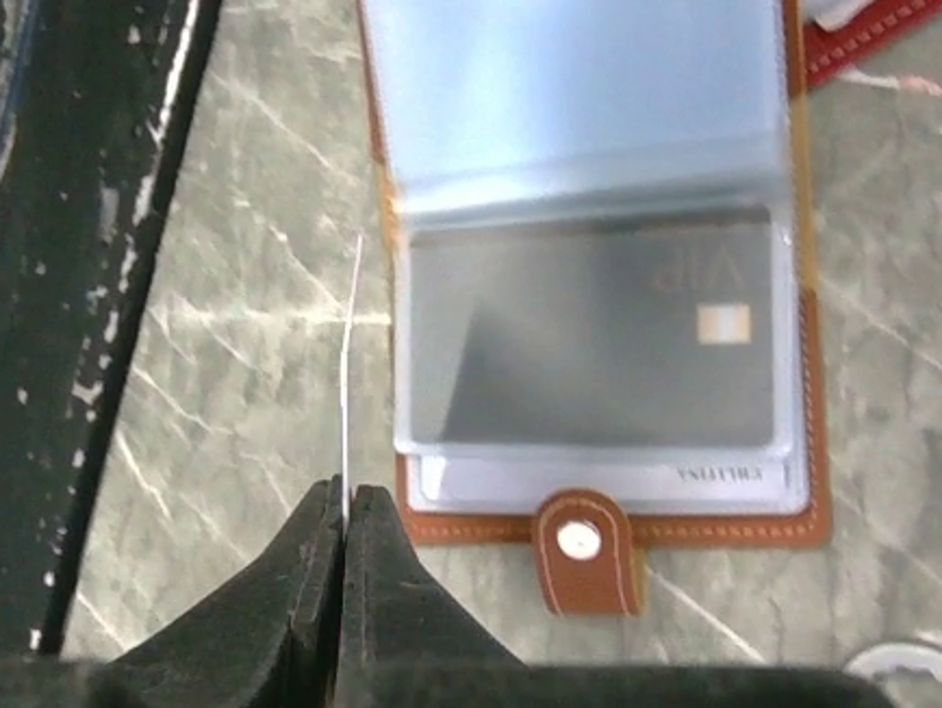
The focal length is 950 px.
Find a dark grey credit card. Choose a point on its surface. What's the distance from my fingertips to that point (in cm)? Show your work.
Where the fingertips would meet: pixel (347, 509), depth ~ 14.9 cm
Dark grey credit card: pixel (587, 331), depth ~ 22.2 cm
Forward = object depth - fingertip depth = 22.2 - 14.9 = 7.3 cm
Right of the fingertips ~ 5.3 cm
Down from the fingertips ~ -3.3 cm
Straight-line distance = sqrt(forward**2 + right**2 + down**2) = sqrt(7.3**2 + 5.3**2 + (-3.3)**2) = 9.6 cm
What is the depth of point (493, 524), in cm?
23.8
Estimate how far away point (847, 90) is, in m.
0.21
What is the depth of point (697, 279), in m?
0.21
